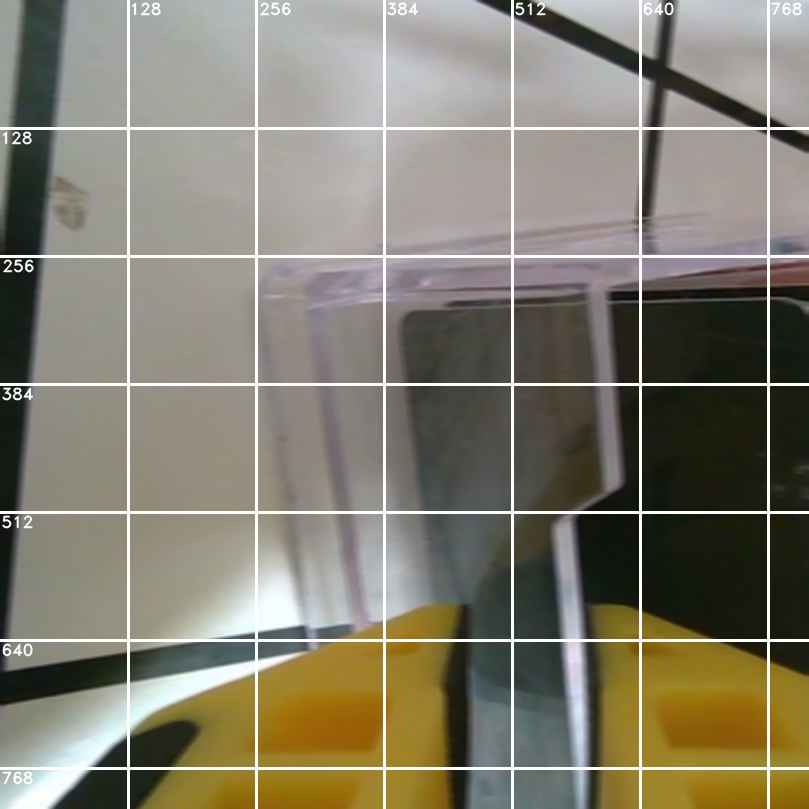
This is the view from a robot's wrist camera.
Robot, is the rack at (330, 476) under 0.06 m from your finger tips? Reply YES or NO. YES
